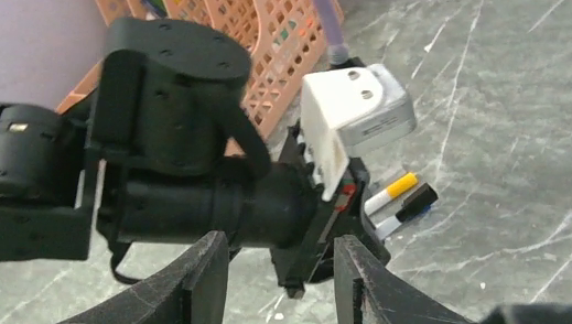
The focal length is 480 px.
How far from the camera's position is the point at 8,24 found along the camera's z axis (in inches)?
28.14

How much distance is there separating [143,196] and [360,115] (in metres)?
0.12

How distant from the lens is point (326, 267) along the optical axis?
0.33 metres

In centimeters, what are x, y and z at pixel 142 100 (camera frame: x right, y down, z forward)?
(-6.6, -2.8, 22.5)

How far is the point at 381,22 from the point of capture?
2.120 feet

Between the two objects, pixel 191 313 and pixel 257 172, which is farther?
pixel 257 172

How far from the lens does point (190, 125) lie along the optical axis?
230 millimetres

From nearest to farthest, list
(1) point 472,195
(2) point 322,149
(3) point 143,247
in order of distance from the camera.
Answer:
1. (2) point 322,149
2. (1) point 472,195
3. (3) point 143,247

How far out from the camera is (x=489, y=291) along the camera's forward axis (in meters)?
0.36

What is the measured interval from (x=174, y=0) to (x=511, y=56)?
17.47 inches

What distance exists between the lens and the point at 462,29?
568mm

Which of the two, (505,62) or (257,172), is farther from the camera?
(505,62)

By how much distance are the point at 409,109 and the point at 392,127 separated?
0.01m

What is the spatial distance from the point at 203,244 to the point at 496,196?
1.124 ft

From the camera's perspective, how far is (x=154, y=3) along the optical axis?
2.342ft

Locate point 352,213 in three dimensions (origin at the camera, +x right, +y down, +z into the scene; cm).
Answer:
(4.2, 3.2, 29.9)

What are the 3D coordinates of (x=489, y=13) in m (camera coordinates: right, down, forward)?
(0.240, -0.174, 0.563)

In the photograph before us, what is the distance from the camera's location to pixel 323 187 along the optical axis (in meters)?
0.28

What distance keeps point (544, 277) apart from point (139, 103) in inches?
12.27

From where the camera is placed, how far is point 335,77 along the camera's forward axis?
0.26m

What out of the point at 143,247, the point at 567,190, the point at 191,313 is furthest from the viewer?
the point at 143,247

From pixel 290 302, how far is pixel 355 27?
1.329 feet

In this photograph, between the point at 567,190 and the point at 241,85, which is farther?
the point at 567,190
